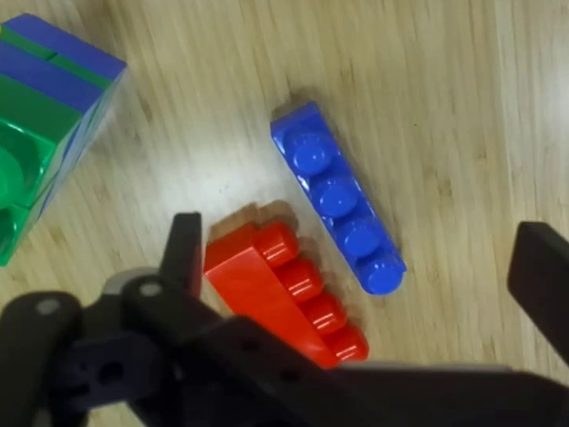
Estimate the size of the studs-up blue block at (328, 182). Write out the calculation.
Physical size ≈ 12.8 cm
Edges: (290, 114), (390, 292)
Size in the image = √((390 - 290)² + (292 - 114)²) = 204 px
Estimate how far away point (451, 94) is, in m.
0.345
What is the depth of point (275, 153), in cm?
36.1
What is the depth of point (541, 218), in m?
0.378
